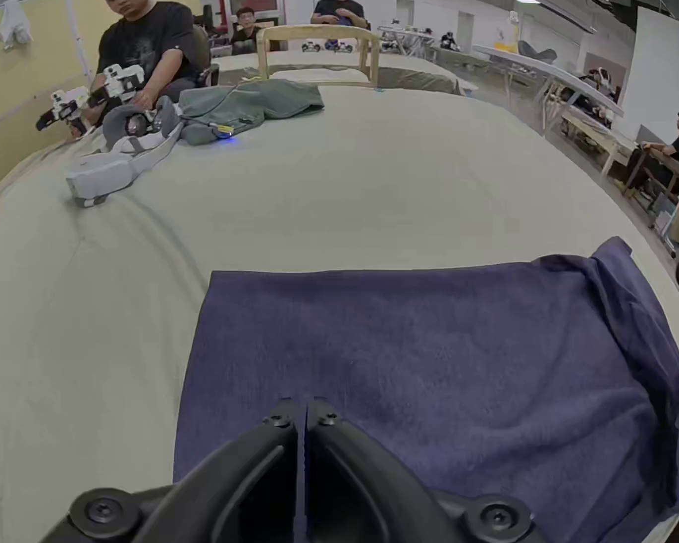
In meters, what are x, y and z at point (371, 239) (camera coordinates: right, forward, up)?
(0.034, 0.292, 0.033)

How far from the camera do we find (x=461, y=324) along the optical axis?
0.223m

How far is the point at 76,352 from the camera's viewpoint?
17.6cm

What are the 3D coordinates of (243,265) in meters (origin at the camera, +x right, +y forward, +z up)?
(-0.091, 0.258, 0.007)

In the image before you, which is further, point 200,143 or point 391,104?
point 391,104

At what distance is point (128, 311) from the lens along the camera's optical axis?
8.34 inches

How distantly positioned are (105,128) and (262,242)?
52.7 centimetres

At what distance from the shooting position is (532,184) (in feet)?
1.394

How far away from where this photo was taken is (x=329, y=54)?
1.684 meters

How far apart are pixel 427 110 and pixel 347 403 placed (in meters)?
0.737

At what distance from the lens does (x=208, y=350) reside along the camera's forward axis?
0.194m

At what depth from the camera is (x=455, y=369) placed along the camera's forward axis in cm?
19.7

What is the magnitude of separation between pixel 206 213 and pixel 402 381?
11.17 inches

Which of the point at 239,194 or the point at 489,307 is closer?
the point at 489,307

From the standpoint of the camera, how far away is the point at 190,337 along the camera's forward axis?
202 mm

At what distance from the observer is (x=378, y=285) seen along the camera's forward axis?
0.809ft

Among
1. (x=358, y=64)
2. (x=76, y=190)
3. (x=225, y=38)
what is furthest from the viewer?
(x=225, y=38)

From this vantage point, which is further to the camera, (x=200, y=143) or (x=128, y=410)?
(x=200, y=143)

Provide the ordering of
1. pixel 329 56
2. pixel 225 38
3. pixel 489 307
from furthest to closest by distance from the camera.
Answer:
pixel 225 38 > pixel 329 56 > pixel 489 307

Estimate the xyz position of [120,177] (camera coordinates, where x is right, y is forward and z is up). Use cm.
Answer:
(-34.8, 34.5, 15.8)

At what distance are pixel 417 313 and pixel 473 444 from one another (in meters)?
0.113

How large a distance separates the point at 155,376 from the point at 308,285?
14.9 centimetres

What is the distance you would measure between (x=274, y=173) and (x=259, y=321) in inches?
9.59
